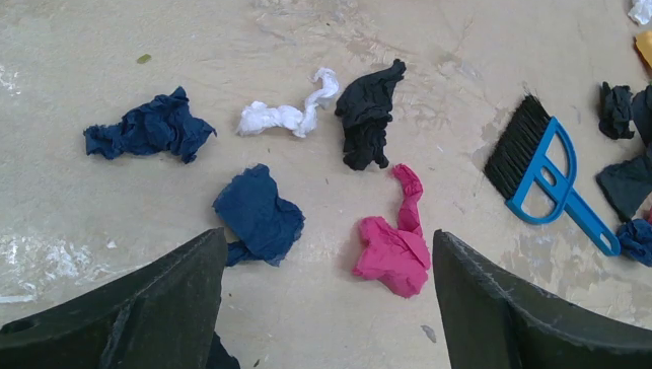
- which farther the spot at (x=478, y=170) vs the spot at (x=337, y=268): the spot at (x=478, y=170)
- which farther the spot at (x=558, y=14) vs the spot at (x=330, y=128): the spot at (x=558, y=14)
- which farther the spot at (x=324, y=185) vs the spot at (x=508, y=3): the spot at (x=508, y=3)
